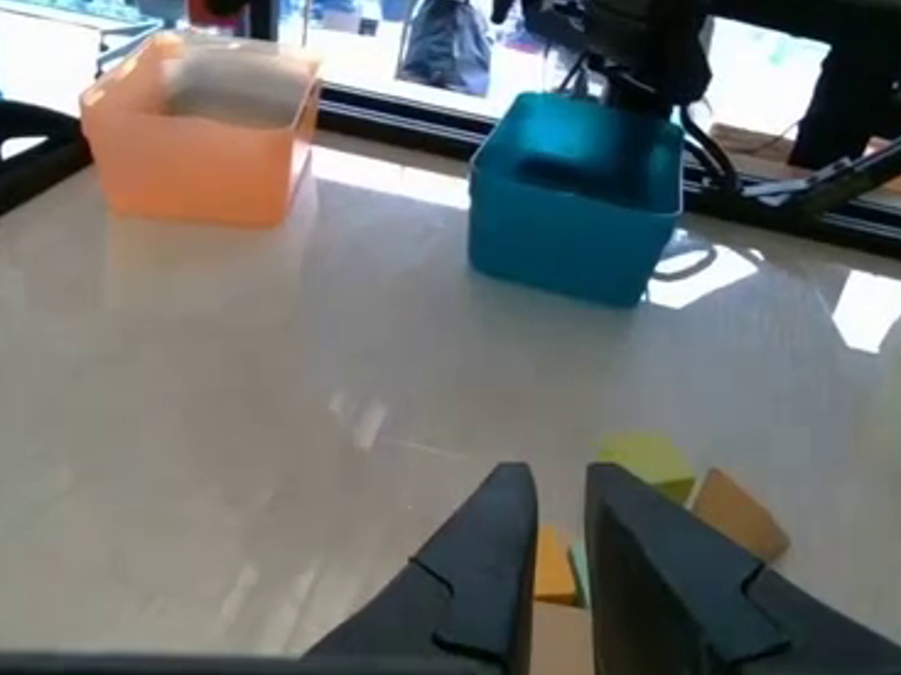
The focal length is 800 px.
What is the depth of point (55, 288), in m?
0.422
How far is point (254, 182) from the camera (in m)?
0.484
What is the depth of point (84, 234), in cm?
47.0
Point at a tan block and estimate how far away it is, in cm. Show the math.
Position in the image: (727, 506)
Edge pixels: (702, 488), (784, 550)
Span in the image = √((784 − 702)² + (550 − 488)²) = 103 px
Physical span ≈ 3.8 cm
Distance = focal length × physical span ÷ span in the image = 800 × 3.8 ÷ 103 = 29.5 cm
